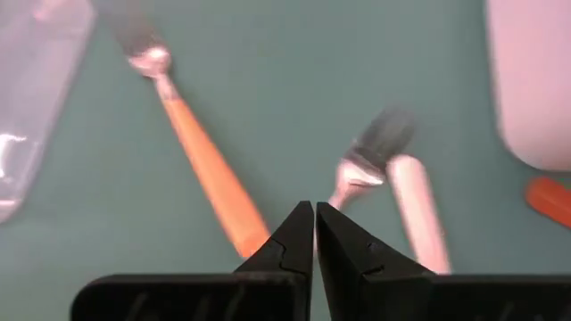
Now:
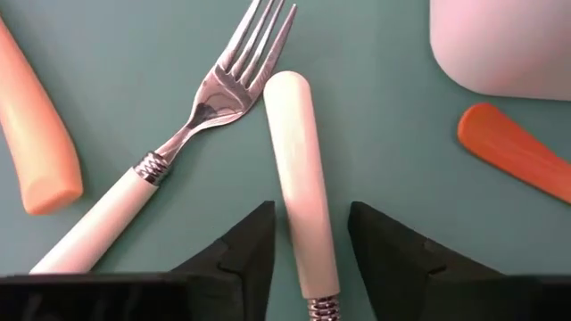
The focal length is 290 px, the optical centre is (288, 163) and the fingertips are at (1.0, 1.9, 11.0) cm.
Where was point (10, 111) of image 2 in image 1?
[213, 189]
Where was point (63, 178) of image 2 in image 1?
[265, 233]
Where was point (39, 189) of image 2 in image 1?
[252, 241]
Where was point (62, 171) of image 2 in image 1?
[263, 228]
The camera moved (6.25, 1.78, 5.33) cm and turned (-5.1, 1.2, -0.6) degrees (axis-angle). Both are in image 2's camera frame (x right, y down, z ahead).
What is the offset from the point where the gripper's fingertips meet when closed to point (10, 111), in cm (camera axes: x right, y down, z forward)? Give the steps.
Same point in image 1: (213, 189)
Lens distortion: small
Corrected for the turn = (213, 189) rotated by (5.1, -1.2, 0.6) degrees = (207, 162)
Shift in x = 207 - 10 = 197 px
Pixels from centre = 207 - 288 = -81 px
Depth = (focal length · move right - pixels from centre · move ahead) / shift = (290 · 6.25 - (-81) · 5.33) / 197 = (1812.5 - (-431.73)) / 197 = 2244.23 / 197 = 11.4 cm
Right of the camera ≈ -11.1 cm
Down from the camera ≈ -2.0 cm
Offset = (right, down, depth) - fingertips = (-11.1, -2.0, 11.4) - (1.0, 1.9, 11.0) = (-12.1, -3.9, 0.4) cm
Between the fingers? no
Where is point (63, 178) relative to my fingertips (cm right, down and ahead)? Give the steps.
Same point in image 1: (265, 233)
Lens distortion: small
Corrected for the turn = (265, 233) rotated by (5.1, -1.2, 0.6) degrees = (259, 206)
Shift in x = 259 - 63 = 196 px
Pixels from centre = 259 - 288 = -29 px
Depth = (focal length · move right - pixels from centre · move ahead) / shift = (290 · 6.25 - (-29) · 5.33) / 196 = (1812.5 - (-154.57)) / 196 = 1967.07 / 196 = 10.0 cm
Right of the camera = (x - centre x) · depth / focal length = (63 - 288) · 10.0 / 290 = -7.8 cm
Down from the camera = (y - centre y) · depth / focal length = (178 - 163) · 10.0 / 290 = 0.5 cm
Offset = (right, down, depth) - fingertips = (-7.8, 0.5, 10.0) - (1.0, 1.9, 11.0) = (-8.8, -1.4, -1.0) cm
Between the fingers? no
